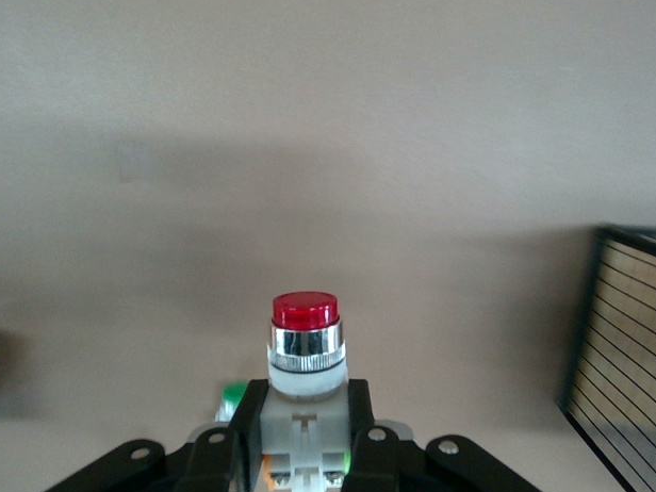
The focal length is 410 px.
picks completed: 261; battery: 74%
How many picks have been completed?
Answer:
261 picks
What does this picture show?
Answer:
A black gripper holds a push button with a shiny metal collar and a white body above a pale surface, with part of a dark wire-mesh object at the right.
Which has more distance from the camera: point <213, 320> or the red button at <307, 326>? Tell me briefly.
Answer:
Point <213, 320>, it's more distant.
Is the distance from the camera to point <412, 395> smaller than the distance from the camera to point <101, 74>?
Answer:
no
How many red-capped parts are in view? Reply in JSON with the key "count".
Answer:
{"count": 1}
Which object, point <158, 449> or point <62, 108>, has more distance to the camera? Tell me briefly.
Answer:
Point <62, 108>, by depth.
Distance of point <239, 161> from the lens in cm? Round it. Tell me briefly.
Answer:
30 centimetres.
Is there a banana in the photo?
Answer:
No, there is no banana in the photo.
